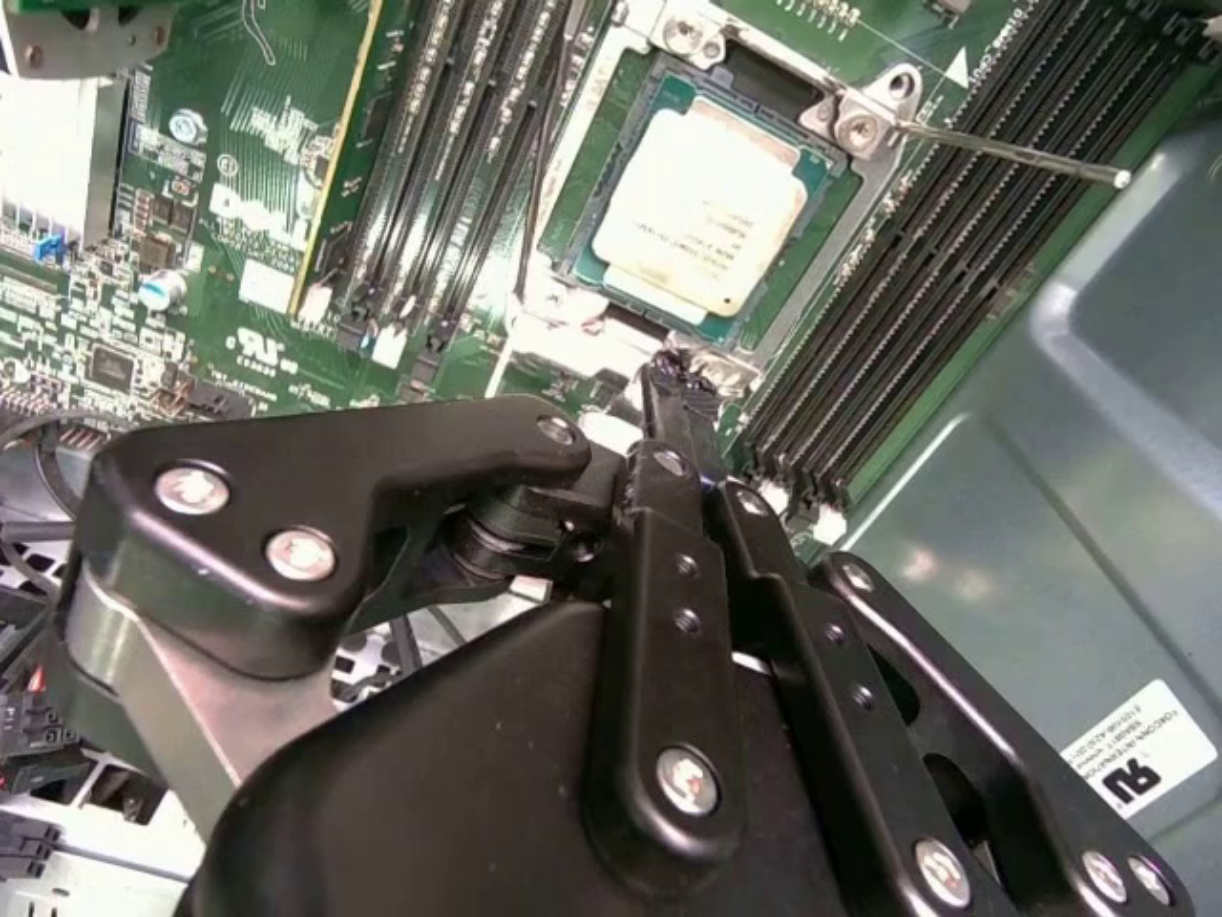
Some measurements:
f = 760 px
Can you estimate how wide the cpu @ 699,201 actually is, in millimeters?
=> 43 mm, roughly.
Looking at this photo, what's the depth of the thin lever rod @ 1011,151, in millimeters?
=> The thin lever rod @ 1011,151 sits about 134 mm away.
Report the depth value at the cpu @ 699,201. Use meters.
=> I'd say 0.181 m.
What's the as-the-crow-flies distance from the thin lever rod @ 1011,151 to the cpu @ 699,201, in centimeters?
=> 6.9 cm
